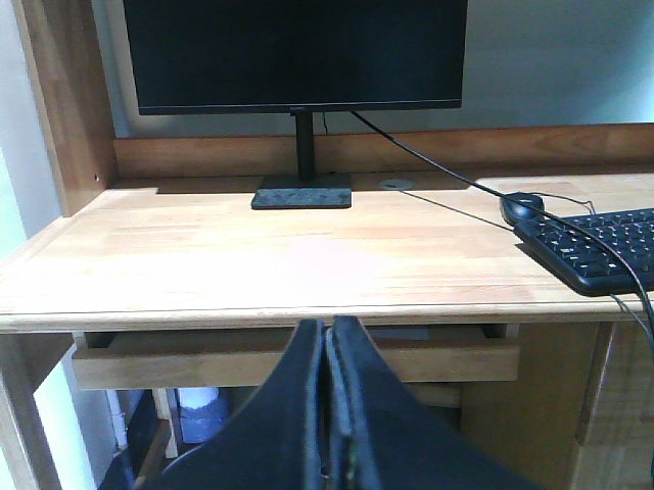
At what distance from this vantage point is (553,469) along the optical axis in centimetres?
72.7

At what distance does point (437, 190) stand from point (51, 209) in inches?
26.29

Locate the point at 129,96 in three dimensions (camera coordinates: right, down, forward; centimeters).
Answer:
(-40.1, -26.3, 102.2)

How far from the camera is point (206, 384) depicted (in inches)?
24.13

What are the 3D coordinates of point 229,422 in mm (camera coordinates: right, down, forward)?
(-14, 28, 74)

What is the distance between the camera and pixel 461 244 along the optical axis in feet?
2.32

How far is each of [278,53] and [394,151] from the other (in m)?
0.33

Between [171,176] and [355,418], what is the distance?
103.3 cm

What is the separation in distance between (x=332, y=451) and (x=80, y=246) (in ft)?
2.38

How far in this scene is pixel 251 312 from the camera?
0.56 m

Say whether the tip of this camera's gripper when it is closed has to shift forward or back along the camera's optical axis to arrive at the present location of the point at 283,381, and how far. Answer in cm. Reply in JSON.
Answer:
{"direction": "back", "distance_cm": 3.5}

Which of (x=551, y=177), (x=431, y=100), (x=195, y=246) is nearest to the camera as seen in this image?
(x=195, y=246)

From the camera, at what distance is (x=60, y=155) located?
816 mm

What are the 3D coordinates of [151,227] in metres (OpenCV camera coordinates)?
(-0.278, 0.000, 0.798)

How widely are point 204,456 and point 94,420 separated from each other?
1.20 metres

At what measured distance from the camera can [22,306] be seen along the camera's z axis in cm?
57.8

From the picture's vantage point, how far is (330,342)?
0.327ft

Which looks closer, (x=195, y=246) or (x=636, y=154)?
(x=195, y=246)

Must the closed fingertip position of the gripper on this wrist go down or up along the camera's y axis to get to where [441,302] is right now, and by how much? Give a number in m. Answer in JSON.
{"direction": "down", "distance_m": 0.054}

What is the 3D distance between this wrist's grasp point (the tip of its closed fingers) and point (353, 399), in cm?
4.1

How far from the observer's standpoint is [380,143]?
102.1 centimetres

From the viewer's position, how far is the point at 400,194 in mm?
908

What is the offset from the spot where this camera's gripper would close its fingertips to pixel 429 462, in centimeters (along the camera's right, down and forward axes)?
(1.2, -0.1, -5.8)

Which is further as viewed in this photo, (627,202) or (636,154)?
(636,154)

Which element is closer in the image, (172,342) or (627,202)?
(172,342)

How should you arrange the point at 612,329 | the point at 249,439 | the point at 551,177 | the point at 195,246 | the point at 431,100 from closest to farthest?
the point at 249,439, the point at 612,329, the point at 195,246, the point at 431,100, the point at 551,177

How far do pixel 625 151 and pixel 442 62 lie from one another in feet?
1.59
